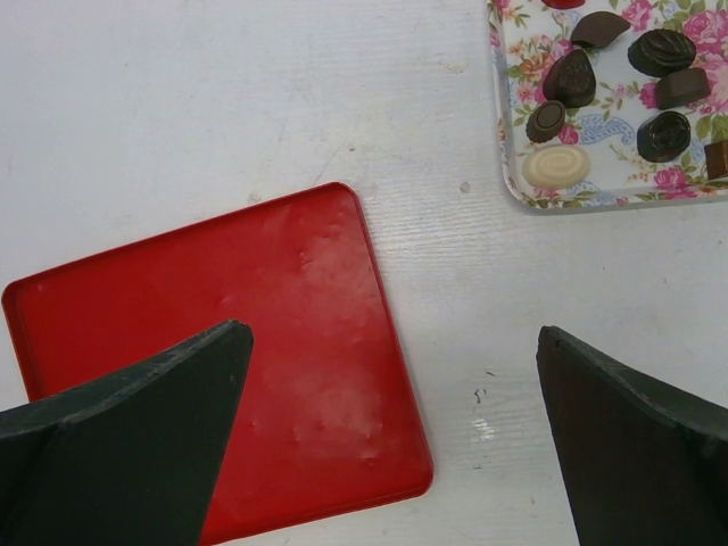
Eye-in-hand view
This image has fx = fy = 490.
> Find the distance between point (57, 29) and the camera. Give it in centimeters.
Around 35.8 centimeters
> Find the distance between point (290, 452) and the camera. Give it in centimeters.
Around 32.2 centimeters
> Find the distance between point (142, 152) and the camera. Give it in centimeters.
Around 34.5 centimeters
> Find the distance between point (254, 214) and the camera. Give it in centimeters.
Around 32.9 centimeters
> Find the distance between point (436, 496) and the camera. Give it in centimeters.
Around 30.5 centimeters
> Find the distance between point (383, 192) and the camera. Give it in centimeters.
Around 31.5 centimeters
